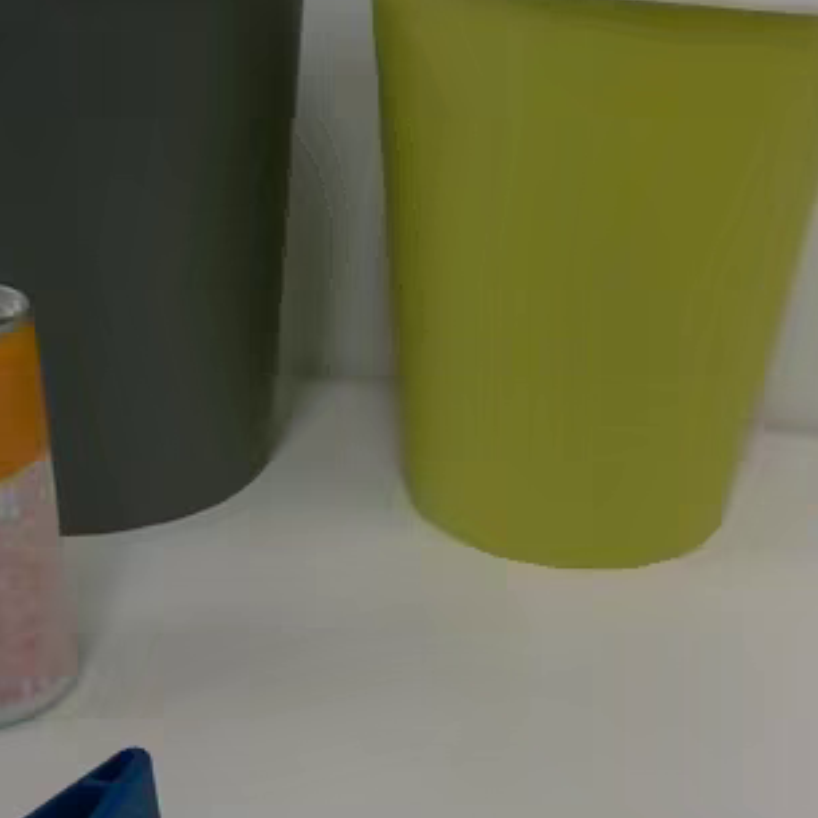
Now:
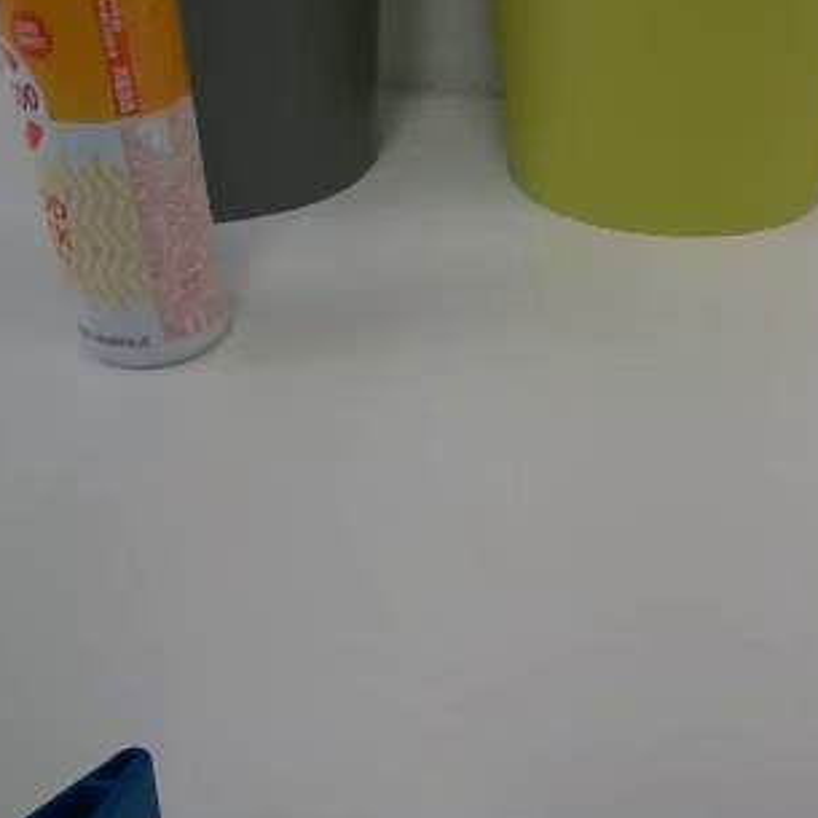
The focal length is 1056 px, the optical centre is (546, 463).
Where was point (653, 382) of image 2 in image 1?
[529, 760]
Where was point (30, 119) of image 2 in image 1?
out of view
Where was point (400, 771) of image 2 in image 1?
out of view
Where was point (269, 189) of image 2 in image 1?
[147, 502]
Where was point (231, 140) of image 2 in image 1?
[109, 457]
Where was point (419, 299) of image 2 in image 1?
[291, 643]
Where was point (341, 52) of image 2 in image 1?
[234, 368]
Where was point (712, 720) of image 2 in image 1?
out of view
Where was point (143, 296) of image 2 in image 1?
out of view
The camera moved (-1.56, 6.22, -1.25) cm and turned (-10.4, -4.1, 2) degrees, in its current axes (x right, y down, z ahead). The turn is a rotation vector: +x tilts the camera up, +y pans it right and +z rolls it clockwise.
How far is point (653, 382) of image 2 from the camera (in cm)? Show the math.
Same point in image 1: (529, 760)
Lens distortion: small
Corrected for the turn = (529, 760) rotated by (10.4, 4.1, -2) degrees = (611, 561)
Disparity in y = 561 − 382 = 179 px
Pixels from centre = 561 − 463 = 98 px
Depth = (focal length × move down − pixels from centre × move ahead) ÷ disparity = (1056 × 6.22 − 98 × (-1.25)) ÷ 179 = (6568.32 − (-122.5)) ÷ 179 = 6690.82 ÷ 179 = 37.4 cm
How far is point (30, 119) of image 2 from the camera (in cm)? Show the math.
Same point in image 1: out of view, so can't triangulate
Estimated depth ≈ 31.5 cm
